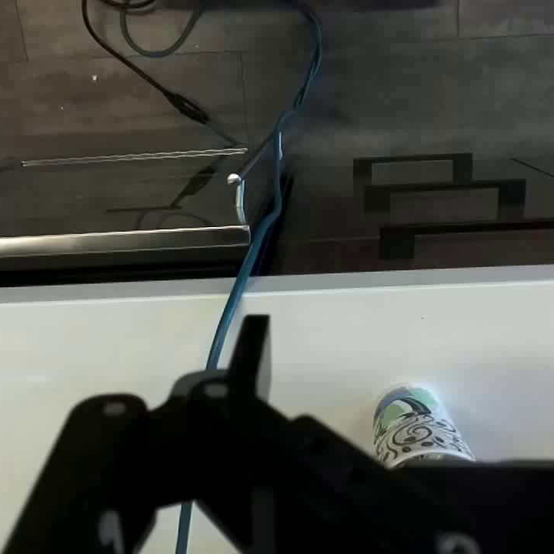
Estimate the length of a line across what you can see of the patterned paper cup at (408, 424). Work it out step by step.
Actual size ≈ 6.1 cm
Edges: (373, 428), (452, 421)
Size in the image = √((452 - 373)² + (428 - 421)²) = 79 px
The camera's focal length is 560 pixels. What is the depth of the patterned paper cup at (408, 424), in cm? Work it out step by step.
Depth = focal length × actual size / size in the image = 560 × 6.1 / 79 = 43.2 cm
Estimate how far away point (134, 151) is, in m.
1.314
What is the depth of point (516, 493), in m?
0.090
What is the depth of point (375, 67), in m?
1.290
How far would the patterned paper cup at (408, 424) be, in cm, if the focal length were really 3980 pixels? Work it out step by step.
Depth = focal length × actual size / size in the image = 3980 × 6.1 / 79 = 307.3 cm
